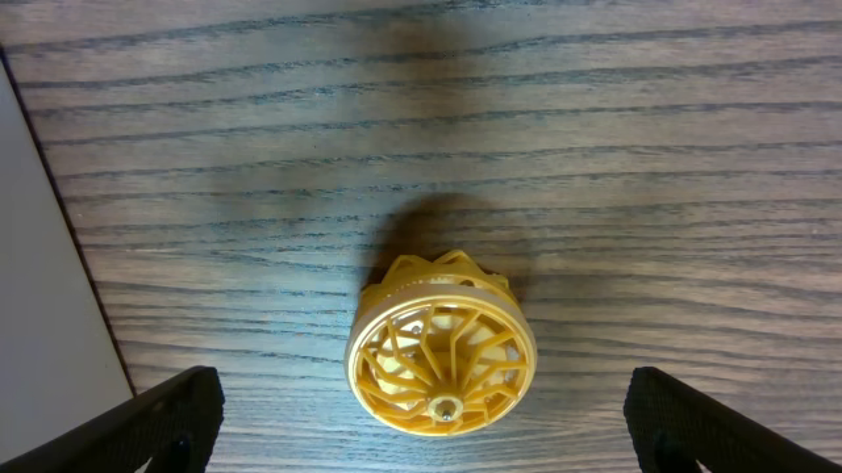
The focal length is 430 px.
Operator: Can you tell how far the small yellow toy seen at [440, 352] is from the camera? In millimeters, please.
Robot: About 109 millimeters.
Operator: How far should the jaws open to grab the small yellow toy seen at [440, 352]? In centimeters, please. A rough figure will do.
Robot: About 5 centimeters.
